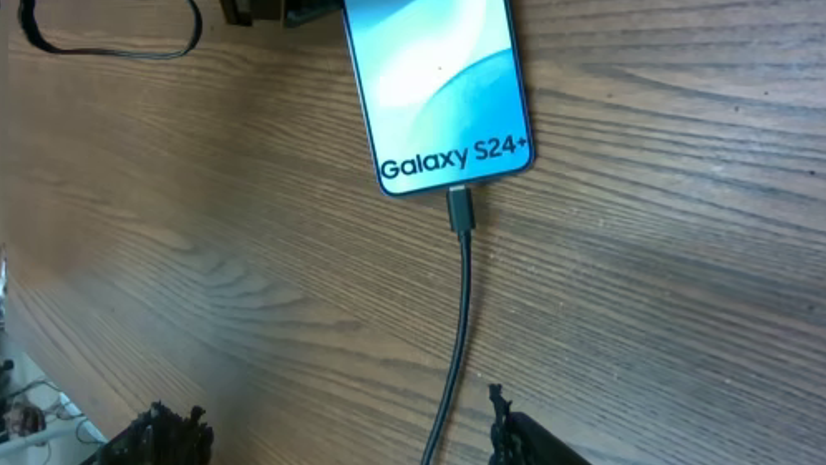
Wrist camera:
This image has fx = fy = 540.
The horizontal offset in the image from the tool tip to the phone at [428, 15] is 3.8 centimeters to the right.
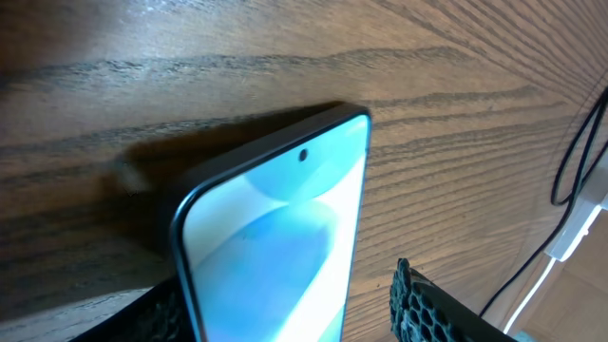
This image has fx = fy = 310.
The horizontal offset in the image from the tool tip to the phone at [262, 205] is 1.0 centimeters to the left.
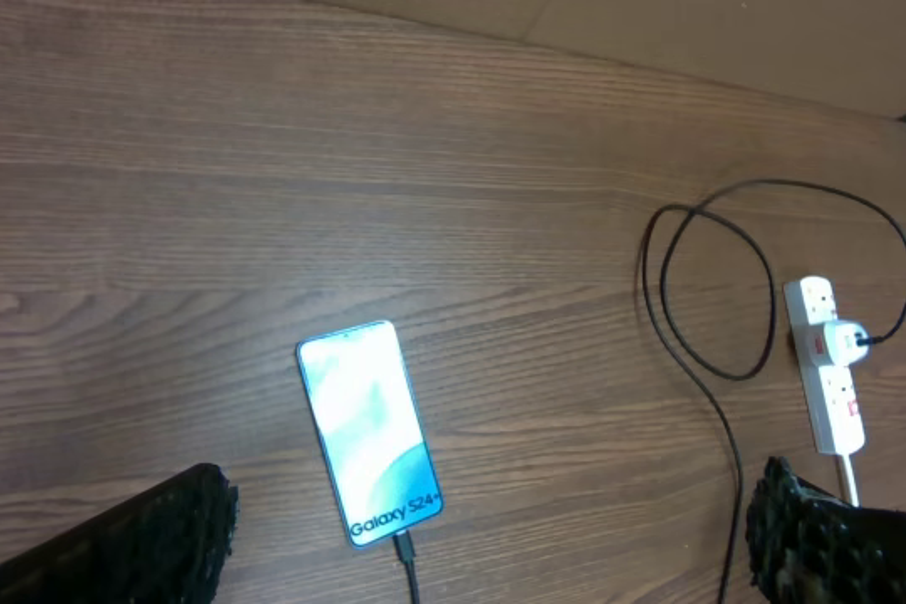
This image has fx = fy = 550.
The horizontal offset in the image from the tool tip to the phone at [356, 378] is 11.1 centimeters to the left.
